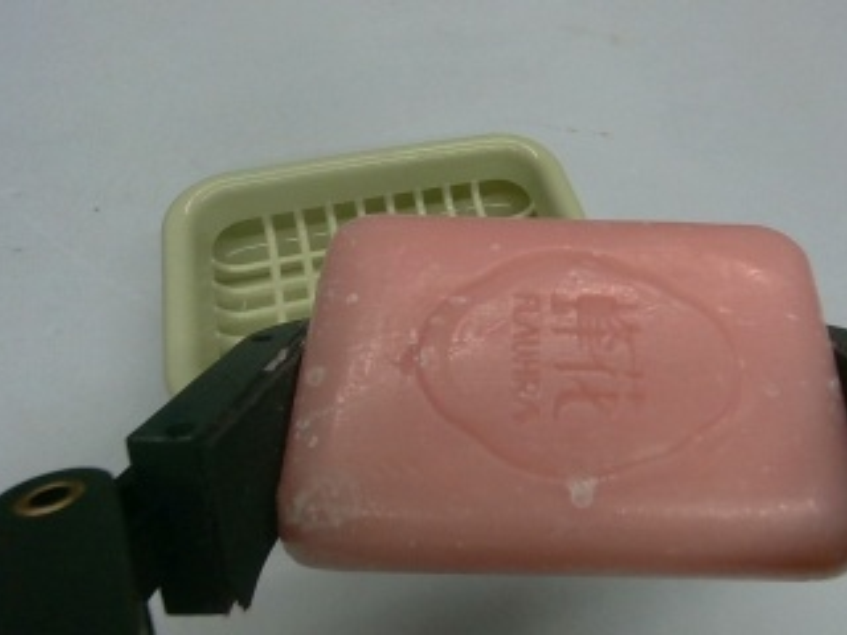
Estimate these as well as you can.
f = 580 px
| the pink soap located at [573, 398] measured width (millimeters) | 48 |
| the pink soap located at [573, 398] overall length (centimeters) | 7 |
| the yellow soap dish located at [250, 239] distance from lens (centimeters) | 18 |
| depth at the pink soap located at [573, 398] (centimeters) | 7 |
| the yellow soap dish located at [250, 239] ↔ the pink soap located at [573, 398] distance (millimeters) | 143 |
